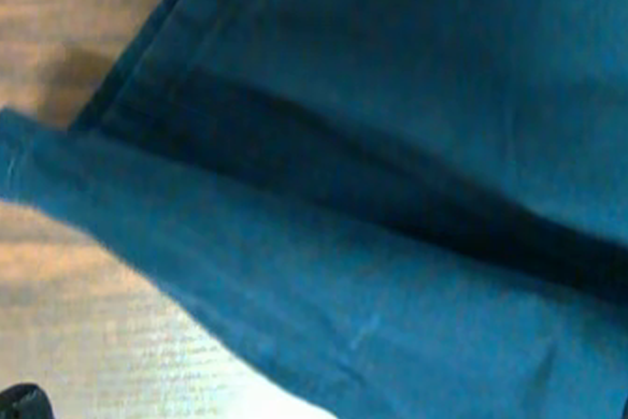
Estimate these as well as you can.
Camera view: the navy garment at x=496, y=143 left or right of the gripper? Tell me briefly.

Easy: right.

So how far away from us is the navy garment in this picture? Tell me briefly.

Depth: 190 mm.

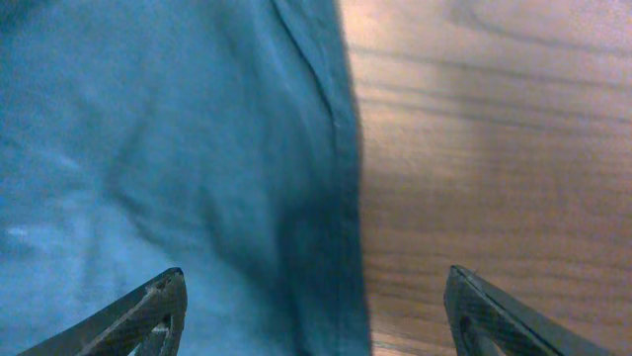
Camera view: the navy garment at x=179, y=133 left or right of the gripper? Tell me briefly.

Easy: left.

So how far away from us is the navy garment in this picture? Tell me briefly.

Depth: 178 mm.

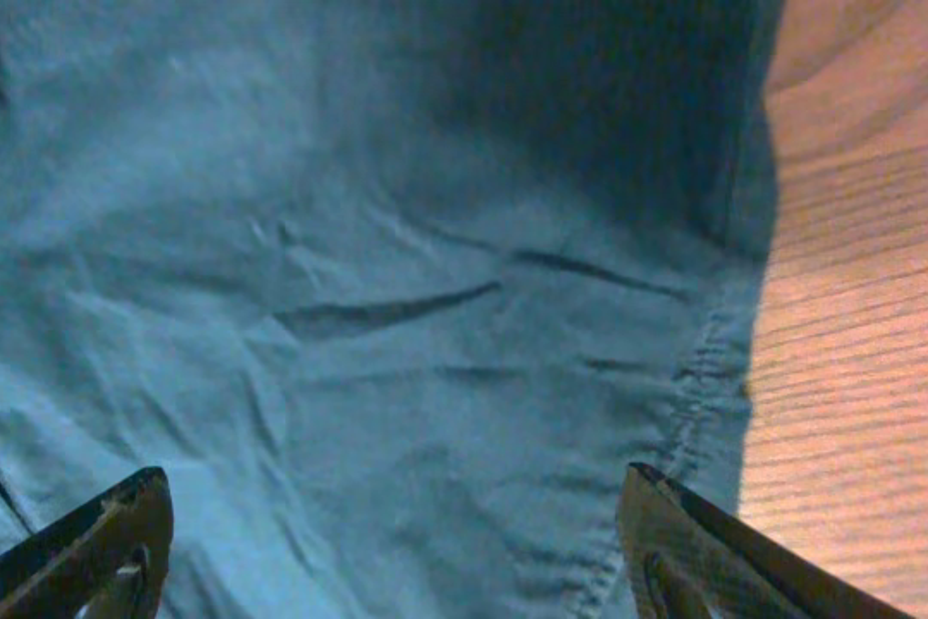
Camera view: the navy garment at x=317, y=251 left or right of the gripper? Tell me briefly.

Easy: left.

So how far away from us is the navy garment in this picture? Tell me briefly.

Depth: 182 mm.

